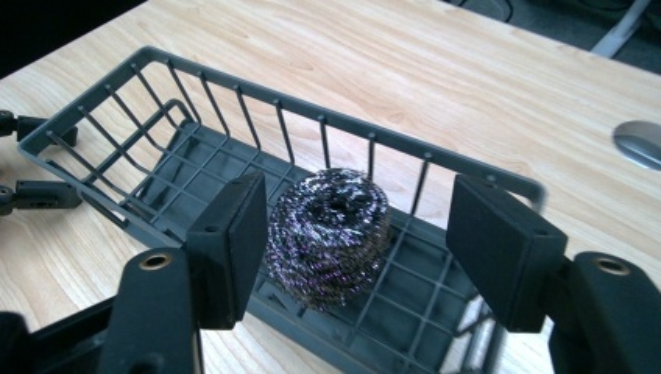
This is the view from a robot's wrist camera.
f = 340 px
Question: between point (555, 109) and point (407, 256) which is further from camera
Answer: Point (555, 109)

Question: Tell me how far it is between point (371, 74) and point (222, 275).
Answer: 29.4 cm

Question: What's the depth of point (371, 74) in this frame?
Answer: 32.8 cm

